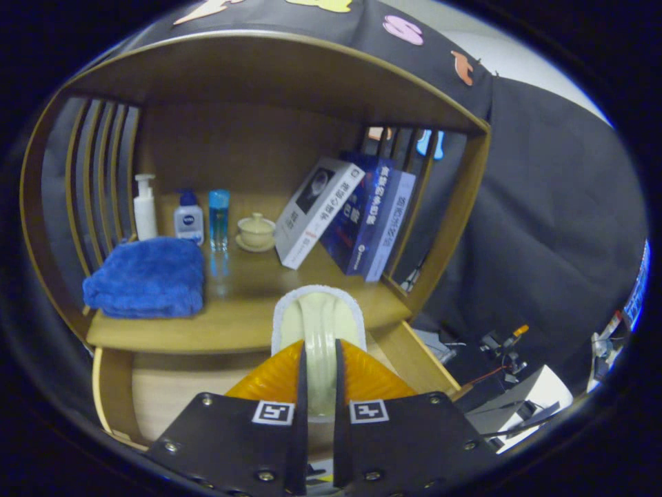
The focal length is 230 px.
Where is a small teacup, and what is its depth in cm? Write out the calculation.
Pixel: (256, 230)
Opposite edges: (239, 232), (273, 232)
Apparent span = 273 - 239 = 34 px
True span ≈ 6.7 cm
Depth = focal length · true span / apparent span = 230 · 6.7 / 34 = 45.3 cm
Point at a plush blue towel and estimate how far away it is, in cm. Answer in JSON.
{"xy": [147, 279], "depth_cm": 22.4}
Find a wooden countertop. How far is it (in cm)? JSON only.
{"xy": [236, 324], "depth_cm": 27.5}
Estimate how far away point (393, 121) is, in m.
0.361
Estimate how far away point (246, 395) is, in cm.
7.2
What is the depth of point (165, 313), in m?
0.235
